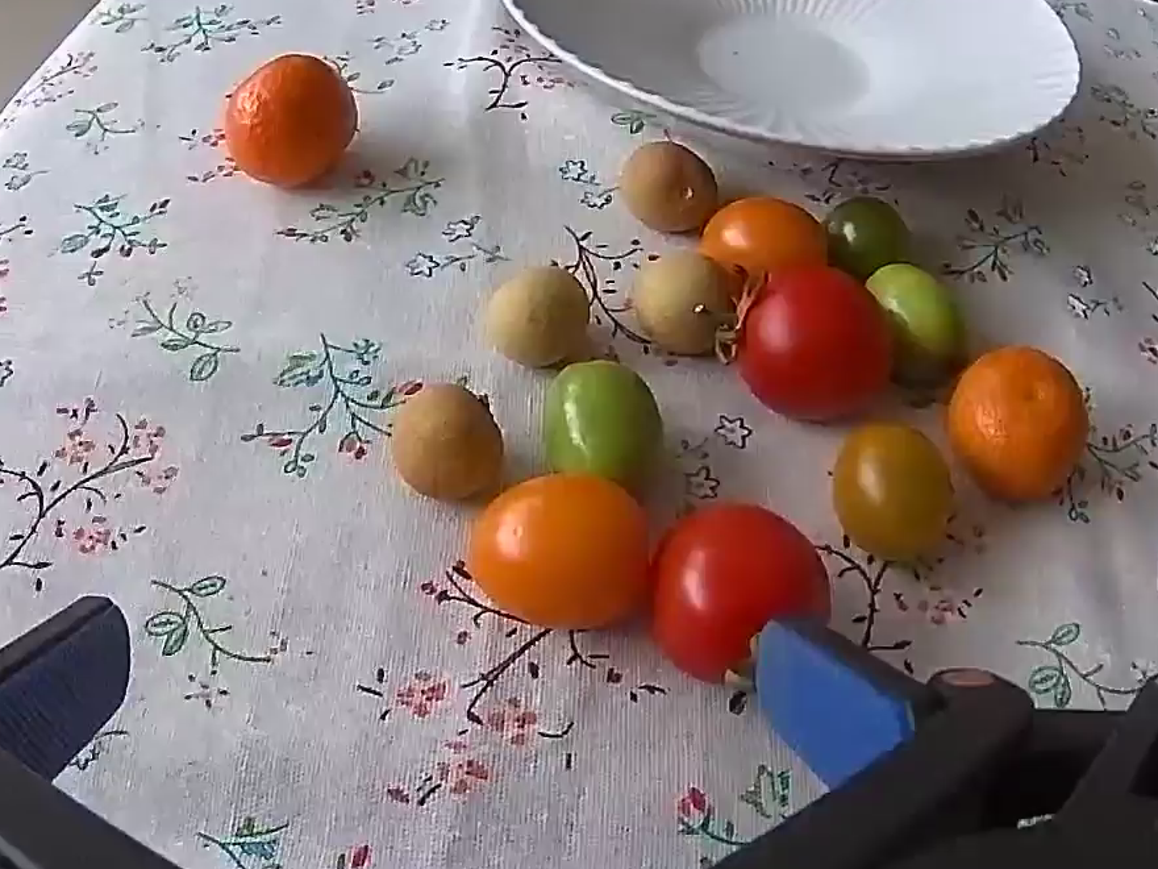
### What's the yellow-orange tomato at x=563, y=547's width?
37mm.

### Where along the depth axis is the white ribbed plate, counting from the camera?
353mm.

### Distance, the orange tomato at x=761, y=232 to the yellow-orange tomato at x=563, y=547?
110mm.

